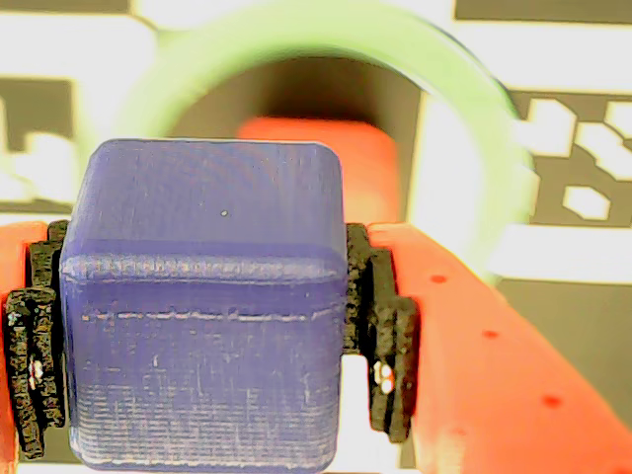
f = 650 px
is the blue cube @ (202, 307) closer than 6 inches to the camera
[1] No [2] Yes
Answer:
[2] Yes
If I'm looking through this camera, how far away is the point at (192, 338)?
[1] 4.0 inches [2] 2.7 inches [3] 1.8 inches
Answer:
[1] 4.0 inches
Verify: the point at (278, 177) has smaller depth from the camera than the point at (113, 63).
[1] Yes [2] No
Answer:
[1] Yes
Please tell me whether the point at (228, 277) or the point at (417, 207) is farther from the camera.
[1] the point at (228, 277) [2] the point at (417, 207)
Answer:
[2] the point at (417, 207)
